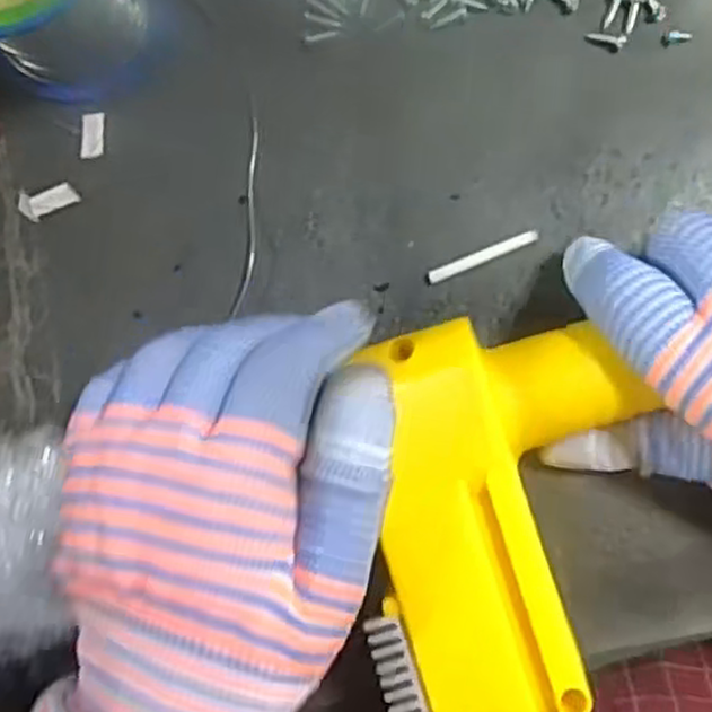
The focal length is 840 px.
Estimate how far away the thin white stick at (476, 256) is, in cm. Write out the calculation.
Opposite edges: (426, 281), (538, 234)
Real size ~ 4.3 cm
Apparent size = sqrt((538 - 426)**2 + (281 - 234)**2) = 121 px
Distance from the camera = focal length * real size / apparent size = 840 * 4.3 / 121 = 29.9 cm
